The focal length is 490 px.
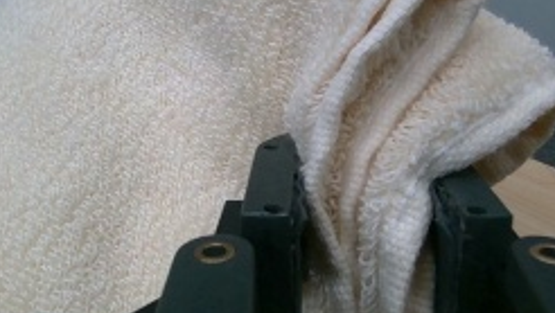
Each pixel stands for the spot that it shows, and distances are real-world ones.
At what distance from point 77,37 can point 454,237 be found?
0.087m

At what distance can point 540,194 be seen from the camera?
0.418 metres

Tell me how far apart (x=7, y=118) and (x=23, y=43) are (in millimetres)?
19

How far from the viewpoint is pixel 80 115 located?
0.100 meters

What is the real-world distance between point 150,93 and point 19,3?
5.2cm

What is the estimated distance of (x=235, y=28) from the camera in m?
0.093

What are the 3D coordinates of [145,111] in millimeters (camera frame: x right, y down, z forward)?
(-26, -9, 98)

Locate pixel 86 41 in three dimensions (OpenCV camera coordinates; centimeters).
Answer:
(-4.0, -2.5, 10.7)

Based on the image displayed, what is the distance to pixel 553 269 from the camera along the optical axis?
64 millimetres

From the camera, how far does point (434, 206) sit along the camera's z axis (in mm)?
78

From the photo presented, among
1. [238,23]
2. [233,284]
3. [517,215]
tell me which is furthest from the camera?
[517,215]

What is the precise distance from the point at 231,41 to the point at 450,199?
0.049m

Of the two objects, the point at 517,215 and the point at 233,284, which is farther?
the point at 517,215

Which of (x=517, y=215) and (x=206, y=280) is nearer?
(x=206, y=280)

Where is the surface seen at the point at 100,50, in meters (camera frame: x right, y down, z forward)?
(-0.037, -0.022, 0.105)

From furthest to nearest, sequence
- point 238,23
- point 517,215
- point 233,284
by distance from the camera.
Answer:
point 517,215, point 238,23, point 233,284

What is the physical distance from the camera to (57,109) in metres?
0.101

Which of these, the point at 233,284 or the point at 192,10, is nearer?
the point at 233,284

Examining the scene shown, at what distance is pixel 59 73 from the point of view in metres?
0.105

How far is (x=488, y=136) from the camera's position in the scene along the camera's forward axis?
77 mm

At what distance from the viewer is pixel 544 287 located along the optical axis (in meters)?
0.060

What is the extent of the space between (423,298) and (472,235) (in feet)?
0.054

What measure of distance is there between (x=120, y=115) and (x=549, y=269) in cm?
7.9
